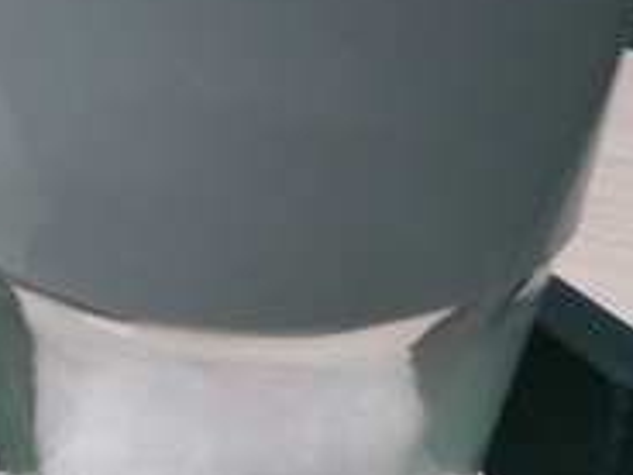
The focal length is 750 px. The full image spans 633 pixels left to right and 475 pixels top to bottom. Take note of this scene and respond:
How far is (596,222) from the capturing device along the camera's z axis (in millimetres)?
300

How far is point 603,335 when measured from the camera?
8.4 centimetres

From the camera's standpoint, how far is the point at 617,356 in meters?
0.080

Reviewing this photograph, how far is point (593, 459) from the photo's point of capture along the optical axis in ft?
0.255

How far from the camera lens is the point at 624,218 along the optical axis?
0.304m

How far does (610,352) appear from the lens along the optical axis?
0.080 metres

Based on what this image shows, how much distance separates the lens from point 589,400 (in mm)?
78
